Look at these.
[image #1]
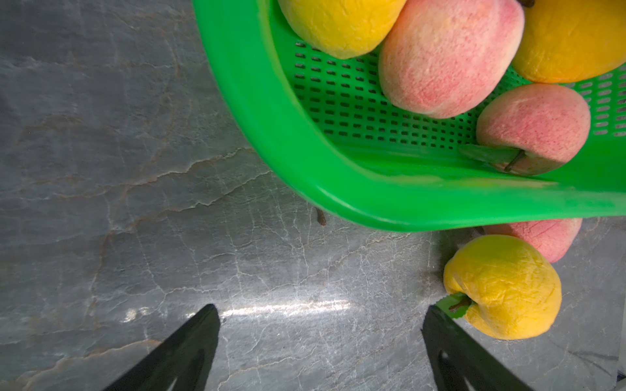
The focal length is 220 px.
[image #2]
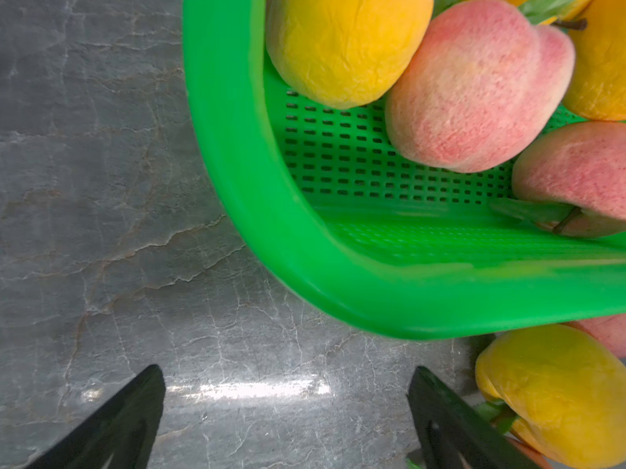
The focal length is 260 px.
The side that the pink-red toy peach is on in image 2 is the right.
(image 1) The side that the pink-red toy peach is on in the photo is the right.
